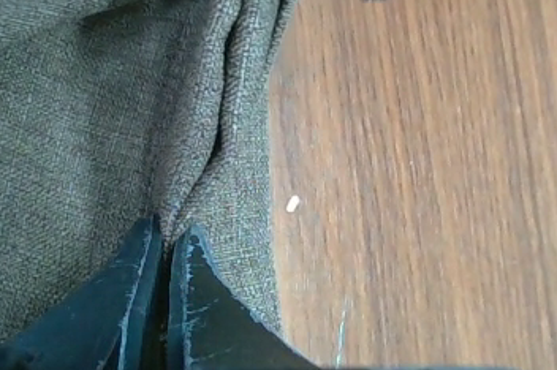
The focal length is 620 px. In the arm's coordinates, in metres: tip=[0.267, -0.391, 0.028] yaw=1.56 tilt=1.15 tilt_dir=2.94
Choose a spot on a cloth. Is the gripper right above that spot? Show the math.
Cloth: at (43, 94)
Spot straight below the gripper: (147, 242)
Error right in the image ≈ -0.031 m
Error up in the image ≈ 0.033 m
Image right, in the arm's axes = (cos(yaw), sin(yaw)) = (cos(1.56), sin(1.56)) = (0.011, 1.000)
Image up, in the arm's axes = (-sin(yaw), cos(yaw)) = (-1.000, 0.011)
Move = error right × image right + error up × image up = -0.031 × (0.011, 1.000) + 0.033 × (-1.000, 0.011) = (-0.033, -0.031) m
Goal = tip + move = (0.267, -0.391) + (-0.033, -0.031) = (0.234, -0.422) m
Length of the move = √((-0.033)² + (-0.031)²) = 0.045 m
Lined up (within 0.02 m)? 0.045 ≥ 0.02, so no
